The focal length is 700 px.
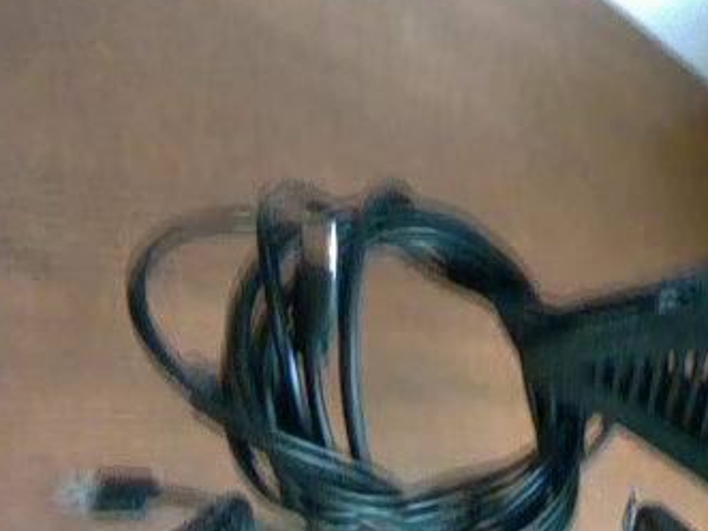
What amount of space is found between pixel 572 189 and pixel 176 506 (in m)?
0.444

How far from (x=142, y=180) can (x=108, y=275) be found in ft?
0.167

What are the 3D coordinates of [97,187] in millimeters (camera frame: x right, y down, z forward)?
(-113, -35, 333)

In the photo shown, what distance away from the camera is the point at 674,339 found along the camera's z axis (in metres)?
0.161

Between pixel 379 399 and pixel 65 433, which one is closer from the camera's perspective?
pixel 65 433

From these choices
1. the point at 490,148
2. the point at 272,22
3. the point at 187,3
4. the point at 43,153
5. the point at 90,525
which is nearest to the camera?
the point at 90,525

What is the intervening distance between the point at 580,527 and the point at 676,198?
0.447 meters

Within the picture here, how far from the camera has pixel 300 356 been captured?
137 millimetres

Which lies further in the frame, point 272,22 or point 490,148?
point 490,148

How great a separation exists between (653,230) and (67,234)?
59.0 cm

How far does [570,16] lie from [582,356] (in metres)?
0.627

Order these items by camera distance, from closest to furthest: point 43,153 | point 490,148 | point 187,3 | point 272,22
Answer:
point 43,153, point 187,3, point 272,22, point 490,148

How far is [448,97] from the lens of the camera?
527 mm

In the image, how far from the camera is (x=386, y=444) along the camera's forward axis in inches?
15.61

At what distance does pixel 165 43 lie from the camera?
37.8cm

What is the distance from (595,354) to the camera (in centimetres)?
17.2

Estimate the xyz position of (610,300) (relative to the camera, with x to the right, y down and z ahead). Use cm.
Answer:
(6.8, 0.9, 17.7)

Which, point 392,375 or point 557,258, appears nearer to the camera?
point 392,375

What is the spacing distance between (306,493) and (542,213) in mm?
470

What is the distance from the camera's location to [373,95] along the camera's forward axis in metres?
0.472

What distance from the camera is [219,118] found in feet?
1.266

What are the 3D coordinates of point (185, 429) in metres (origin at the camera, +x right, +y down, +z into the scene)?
(-0.075, 0.074, 0.325)

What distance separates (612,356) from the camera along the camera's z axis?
0.171 m
